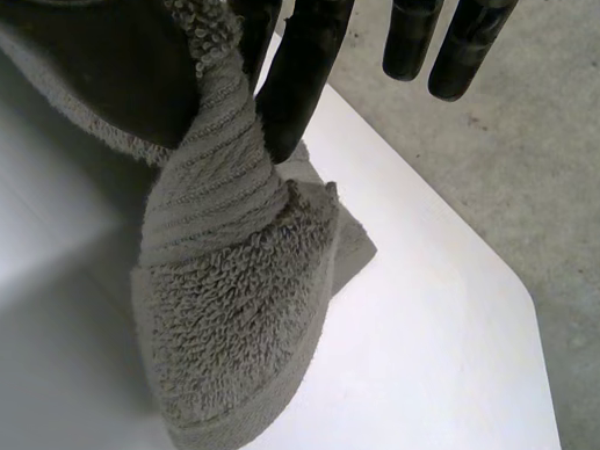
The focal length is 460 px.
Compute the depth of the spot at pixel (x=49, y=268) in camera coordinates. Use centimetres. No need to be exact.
roughly 19 cm
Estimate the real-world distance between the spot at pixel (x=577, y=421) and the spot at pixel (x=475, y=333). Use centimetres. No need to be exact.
roughly 44 cm
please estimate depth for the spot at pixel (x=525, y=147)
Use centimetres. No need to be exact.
roughly 63 cm
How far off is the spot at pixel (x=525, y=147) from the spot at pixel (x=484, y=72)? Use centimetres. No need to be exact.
roughly 11 cm
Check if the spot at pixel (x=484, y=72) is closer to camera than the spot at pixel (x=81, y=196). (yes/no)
no
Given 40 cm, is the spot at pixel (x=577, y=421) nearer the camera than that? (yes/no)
no
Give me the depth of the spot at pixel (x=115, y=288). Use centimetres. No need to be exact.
roughly 20 cm
